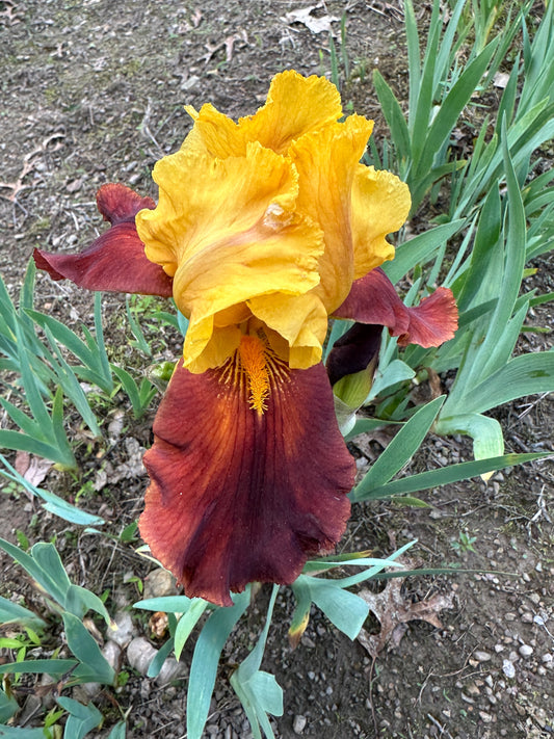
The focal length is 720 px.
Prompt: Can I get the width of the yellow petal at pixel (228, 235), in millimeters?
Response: ~61 mm.

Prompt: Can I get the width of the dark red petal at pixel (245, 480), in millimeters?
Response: ~61 mm.

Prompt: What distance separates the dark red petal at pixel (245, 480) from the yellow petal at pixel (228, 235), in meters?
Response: ~0.070 m.

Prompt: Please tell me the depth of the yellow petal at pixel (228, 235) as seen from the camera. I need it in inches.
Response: ~7.7 in.

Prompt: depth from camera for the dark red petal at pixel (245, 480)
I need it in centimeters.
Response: ~21.0 cm.

